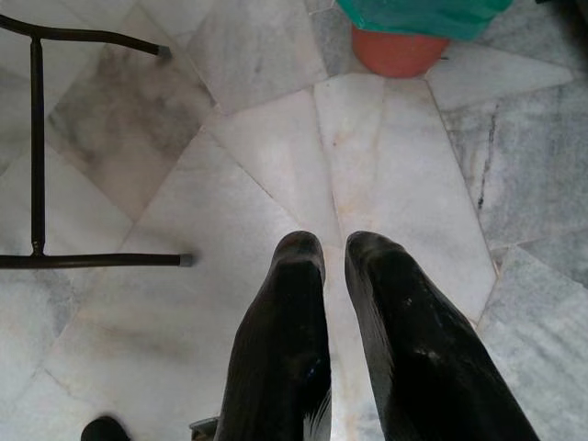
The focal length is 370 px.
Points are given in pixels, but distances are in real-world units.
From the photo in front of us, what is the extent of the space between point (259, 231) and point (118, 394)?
1.245 feet

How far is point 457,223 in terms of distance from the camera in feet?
2.27

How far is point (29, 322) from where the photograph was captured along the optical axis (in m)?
0.69

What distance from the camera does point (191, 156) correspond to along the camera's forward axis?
756 mm

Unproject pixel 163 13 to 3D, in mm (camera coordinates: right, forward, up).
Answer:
(-306, 852, 470)

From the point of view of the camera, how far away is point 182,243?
712 mm

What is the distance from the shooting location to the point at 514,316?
0.65 m

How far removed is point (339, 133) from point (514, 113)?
13.96 inches

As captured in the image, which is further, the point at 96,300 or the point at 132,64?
the point at 132,64

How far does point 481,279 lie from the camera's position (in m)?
0.67

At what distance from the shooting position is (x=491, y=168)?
2.354ft

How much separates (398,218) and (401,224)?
1.3 cm

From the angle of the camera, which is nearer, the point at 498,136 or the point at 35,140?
the point at 35,140

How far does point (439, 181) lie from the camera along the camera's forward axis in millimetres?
716

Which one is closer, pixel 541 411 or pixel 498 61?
pixel 541 411

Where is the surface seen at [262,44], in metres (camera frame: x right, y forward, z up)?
(-0.072, 0.813, 0.378)

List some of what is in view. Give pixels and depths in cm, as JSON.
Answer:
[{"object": "pale tiled floor", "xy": [277, 165], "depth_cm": 74.0}]

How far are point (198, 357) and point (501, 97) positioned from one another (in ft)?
2.55
